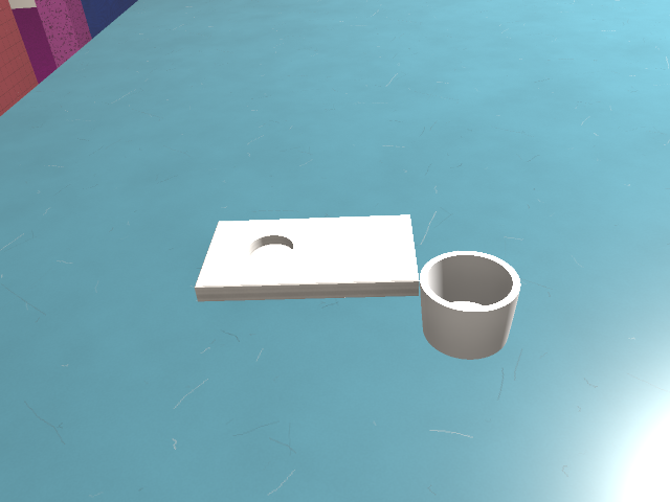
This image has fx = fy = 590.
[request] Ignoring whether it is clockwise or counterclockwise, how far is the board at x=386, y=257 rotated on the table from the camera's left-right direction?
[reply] 2°
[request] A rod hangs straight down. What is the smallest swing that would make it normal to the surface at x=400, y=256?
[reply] 0°
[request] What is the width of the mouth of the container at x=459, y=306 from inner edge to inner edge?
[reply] 3 centimetres
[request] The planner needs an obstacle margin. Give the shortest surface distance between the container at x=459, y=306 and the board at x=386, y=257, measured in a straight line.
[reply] 1 centimetre
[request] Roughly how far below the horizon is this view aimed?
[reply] 35°
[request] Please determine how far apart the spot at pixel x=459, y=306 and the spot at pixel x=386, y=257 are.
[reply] 6 centimetres
